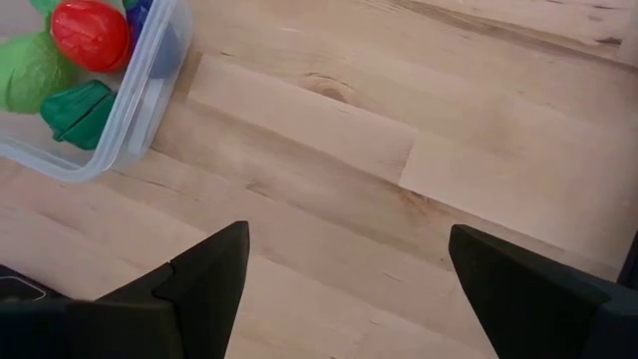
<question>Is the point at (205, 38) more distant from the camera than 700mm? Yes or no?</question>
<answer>no</answer>
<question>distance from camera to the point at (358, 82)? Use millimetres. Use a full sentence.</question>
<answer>The point at (358, 82) sits 255mm from the camera.</answer>
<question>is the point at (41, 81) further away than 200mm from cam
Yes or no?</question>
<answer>yes</answer>
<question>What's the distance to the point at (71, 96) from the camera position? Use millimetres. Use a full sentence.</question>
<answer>The point at (71, 96) sits 245mm from the camera.</answer>
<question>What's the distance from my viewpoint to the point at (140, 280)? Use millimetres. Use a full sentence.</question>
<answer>The camera is separated from the point at (140, 280) by 65mm.</answer>
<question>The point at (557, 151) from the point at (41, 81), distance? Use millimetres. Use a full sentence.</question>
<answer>The segment joining the point at (557, 151) and the point at (41, 81) has a length of 400mm.</answer>
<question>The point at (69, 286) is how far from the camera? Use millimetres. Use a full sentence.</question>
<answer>The point at (69, 286) sits 283mm from the camera.</answer>
